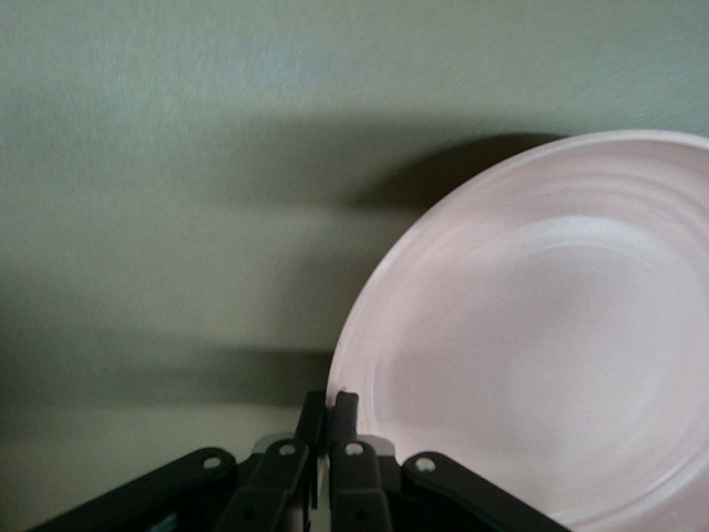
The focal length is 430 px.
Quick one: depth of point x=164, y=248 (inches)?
~6.3 in.
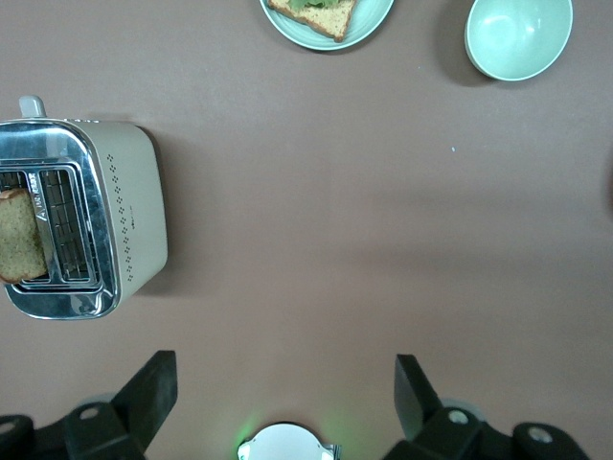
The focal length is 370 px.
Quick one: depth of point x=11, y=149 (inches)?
~16.6 in.
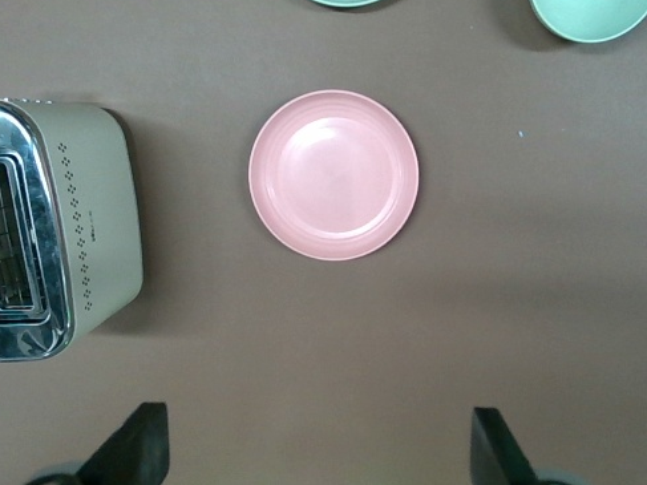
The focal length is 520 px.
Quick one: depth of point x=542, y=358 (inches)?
~25.3 in.
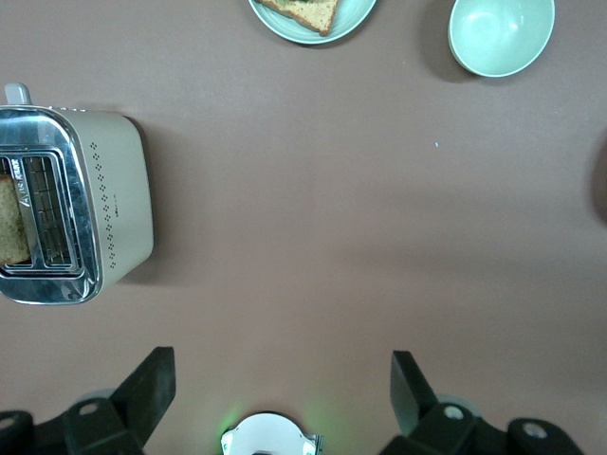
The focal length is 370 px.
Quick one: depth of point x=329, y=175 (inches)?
~23.4 in.
